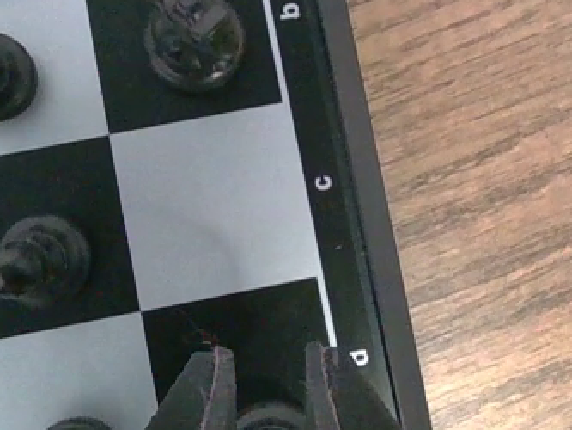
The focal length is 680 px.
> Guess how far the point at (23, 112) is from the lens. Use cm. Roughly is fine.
12 centimeters
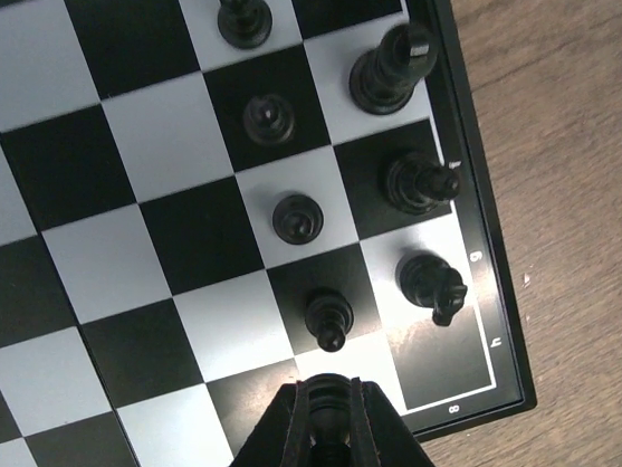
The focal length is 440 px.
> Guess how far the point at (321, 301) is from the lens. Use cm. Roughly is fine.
14 centimeters
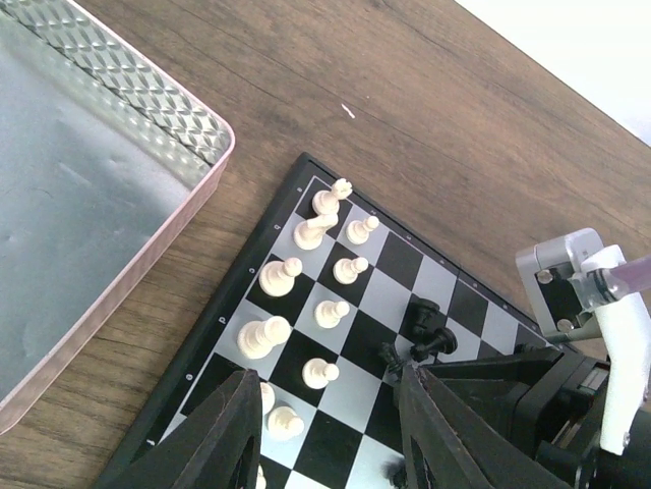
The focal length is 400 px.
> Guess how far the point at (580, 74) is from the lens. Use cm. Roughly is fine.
53 centimeters
